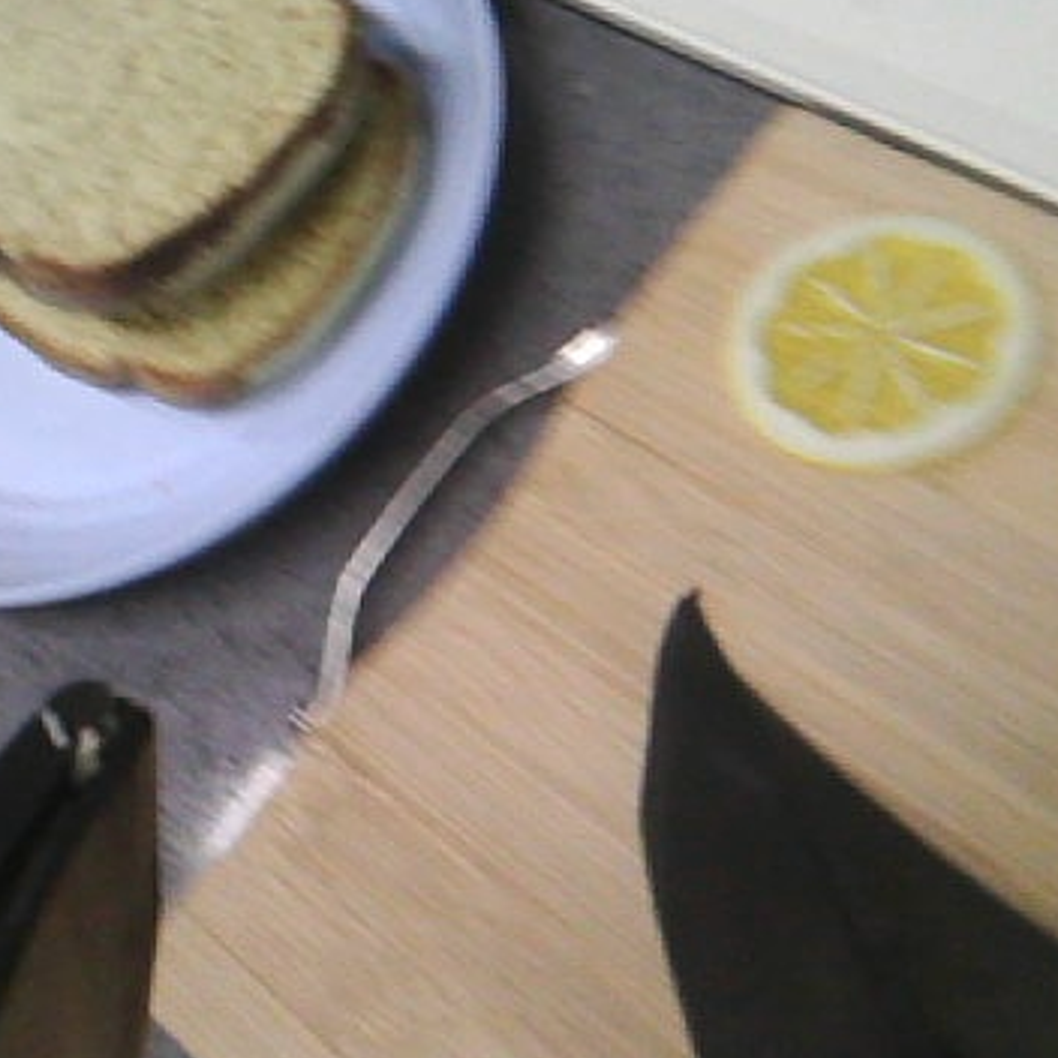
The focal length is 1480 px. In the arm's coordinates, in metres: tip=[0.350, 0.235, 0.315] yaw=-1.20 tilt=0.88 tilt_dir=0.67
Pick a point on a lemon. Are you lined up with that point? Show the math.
Lemon: pixel (888, 335)
Going straight down, the gripper lands at: (741, 979)
Gap right in the picture ~ 0.046 m
Gap up in the picture ~ 0.116 m
Picture right, in the arm's axes = (cos(yaw), sin(yaw)) = (cos(-1.20), sin(-1.20)) = (0.362, -0.932)
Picture up, in the arm's axes = (-sin(yaw), cos(yaw)) = (0.932, 0.362)
Move = gap right * picture right + gap up * picture up = 0.046 * (0.362, -0.932) + 0.116 * (0.932, 0.362) = (0.125, -0.001) m
Goal = tip + move = (0.350, 0.235) + (0.125, -0.001) = (0.475, 0.234) m
Length of the move = sqrt(0.125**2 + (-0.001)**2) = 0.125 m
Lined up (within 0.02 m)? 0.125 >= 0.02, so no
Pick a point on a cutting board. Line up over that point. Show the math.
Cutting board: pixel (1053, 635)
Going straight down, the gripper lands at: (741, 979)
Gap right in the picture ~ 0.064 m
Gap up in the picture ~ 0.054 m
Picture right, in the arm's axes = (cos(yaw), sin(yaw)) = (cos(-1.20), sin(-1.20)) = (0.362, -0.932)
Picture up, in the arm's axes = (-sin(yaw), cos(yaw)) = (0.932, 0.362)
Move = gap right * picture right + gap up * picture up = 0.064 * (0.362, -0.932) + 0.054 * (0.932, 0.362) = (0.073, -0.040) m
Goal = tip + move = (0.350, 0.235) + (0.073, -0.040) = (0.423, 0.195) m
Length of the move = sqrt(0.073**2 + (-0.040)**2) = 0.083 m
Already lined up (within 0.02 m)? 0.083 >= 0.02, so no
